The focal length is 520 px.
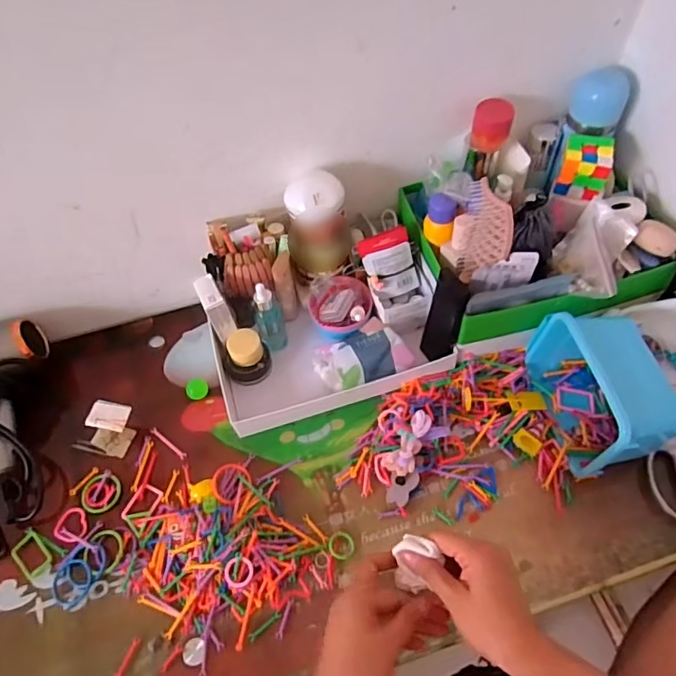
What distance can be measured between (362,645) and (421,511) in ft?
0.741

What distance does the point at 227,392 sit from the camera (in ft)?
2.205

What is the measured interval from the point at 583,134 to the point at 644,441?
1.268 ft

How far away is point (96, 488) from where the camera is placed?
63.6 cm

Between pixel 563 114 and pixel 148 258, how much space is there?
57.6cm

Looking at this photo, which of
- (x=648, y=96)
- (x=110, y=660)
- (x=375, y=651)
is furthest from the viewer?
(x=648, y=96)

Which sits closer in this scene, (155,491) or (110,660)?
(110,660)

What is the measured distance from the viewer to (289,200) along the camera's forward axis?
2.109 feet

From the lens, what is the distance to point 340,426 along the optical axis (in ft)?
2.208

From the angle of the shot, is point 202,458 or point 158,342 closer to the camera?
point 202,458

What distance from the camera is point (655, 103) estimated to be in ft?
1.998

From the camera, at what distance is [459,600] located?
41.1cm

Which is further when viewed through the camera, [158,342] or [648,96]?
[158,342]

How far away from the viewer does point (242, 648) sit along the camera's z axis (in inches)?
21.38

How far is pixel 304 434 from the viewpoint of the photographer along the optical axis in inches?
26.45

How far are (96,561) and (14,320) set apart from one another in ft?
1.073

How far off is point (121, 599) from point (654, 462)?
624mm

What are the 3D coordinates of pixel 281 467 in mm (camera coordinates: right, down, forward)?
(-70, 161, 648)

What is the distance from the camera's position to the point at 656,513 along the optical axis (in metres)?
0.583

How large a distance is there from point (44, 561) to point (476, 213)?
638mm

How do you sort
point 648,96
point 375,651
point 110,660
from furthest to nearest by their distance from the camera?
point 648,96 → point 110,660 → point 375,651

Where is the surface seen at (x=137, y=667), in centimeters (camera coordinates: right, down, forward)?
(-20.5, 33.7, 53.5)

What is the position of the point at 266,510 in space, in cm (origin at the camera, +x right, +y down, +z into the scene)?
(-8.3, 20.1, 60.9)
